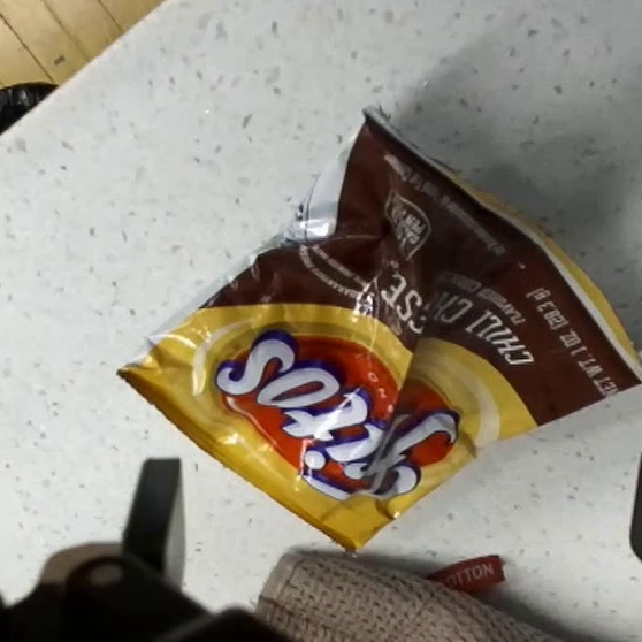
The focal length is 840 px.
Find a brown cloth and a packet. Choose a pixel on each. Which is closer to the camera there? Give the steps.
Brown cloth: pixel (379, 621), depth: about 32.6 cm
Packet: pixel (410, 334), depth: about 23.4 cm
Depths: 23.4 < 32.6
Closer to the camera: packet
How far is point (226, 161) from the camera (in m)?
0.257
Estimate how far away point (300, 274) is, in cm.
24.3
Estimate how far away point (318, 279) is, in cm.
24.2
